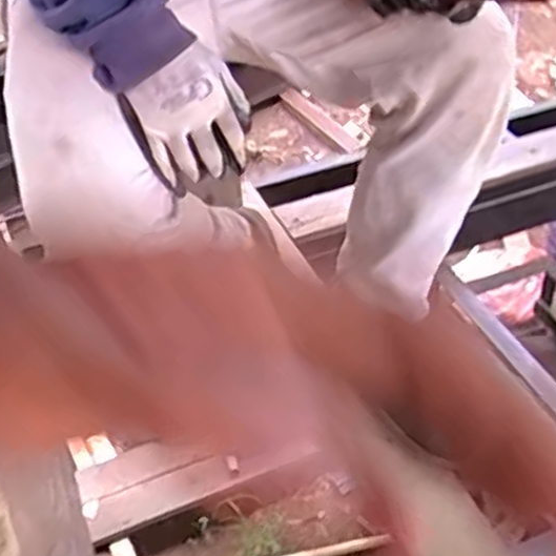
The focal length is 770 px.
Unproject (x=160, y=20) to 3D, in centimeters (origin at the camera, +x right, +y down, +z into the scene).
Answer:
(-10.3, -22.6, 67.8)

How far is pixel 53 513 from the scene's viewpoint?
87.9 cm

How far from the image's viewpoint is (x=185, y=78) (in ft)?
2.194

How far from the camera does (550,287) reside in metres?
1.850

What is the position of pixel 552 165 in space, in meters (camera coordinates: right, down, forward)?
(0.589, -0.242, 1.644)

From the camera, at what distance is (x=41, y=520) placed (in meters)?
0.881

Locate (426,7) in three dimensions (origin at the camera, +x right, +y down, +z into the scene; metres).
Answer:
(0.130, -0.236, 0.669)

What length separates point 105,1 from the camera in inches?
26.95

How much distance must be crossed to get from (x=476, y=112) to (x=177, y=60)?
291 millimetres

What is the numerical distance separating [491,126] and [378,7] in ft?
0.532

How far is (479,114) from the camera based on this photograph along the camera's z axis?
743 mm

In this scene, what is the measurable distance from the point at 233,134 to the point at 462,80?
0.718 ft

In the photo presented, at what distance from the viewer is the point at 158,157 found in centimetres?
68.5

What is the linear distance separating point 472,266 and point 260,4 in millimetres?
1462

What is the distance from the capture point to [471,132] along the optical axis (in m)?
0.757

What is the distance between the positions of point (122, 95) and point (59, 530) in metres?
0.493

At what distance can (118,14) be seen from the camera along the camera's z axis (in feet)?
2.243

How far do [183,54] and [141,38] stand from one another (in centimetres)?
4.3
